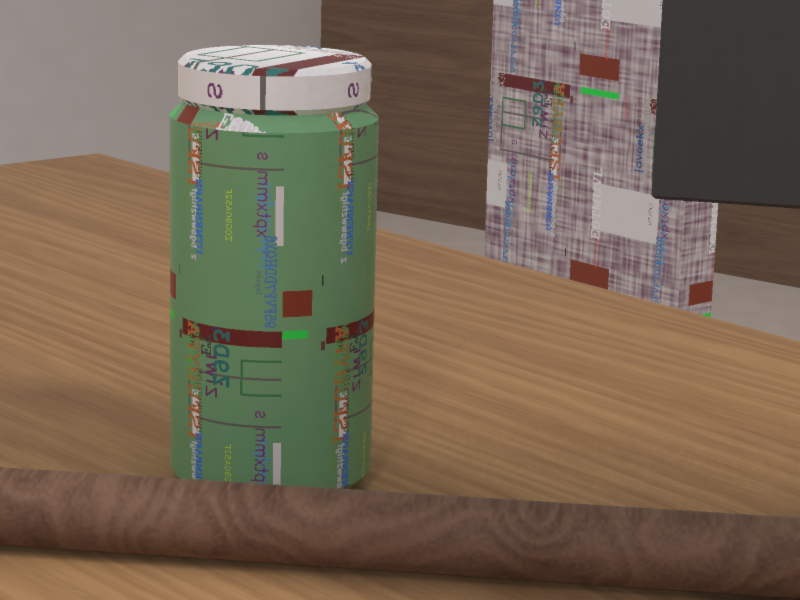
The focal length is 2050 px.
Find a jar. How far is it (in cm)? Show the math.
Pixel: (272, 266)
Opposite edges: (170, 263), (374, 268)
Size in pixels = √((374 - 170)² + (268 - 263)²) = 204 px
Physical size ≈ 6.9 cm
Depth = focal length · physical size / size in pixels = 2050 · 6.9 / 204 = 69.3 cm
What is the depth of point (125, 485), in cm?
64.7
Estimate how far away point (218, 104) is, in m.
0.67
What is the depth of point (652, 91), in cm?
217.4
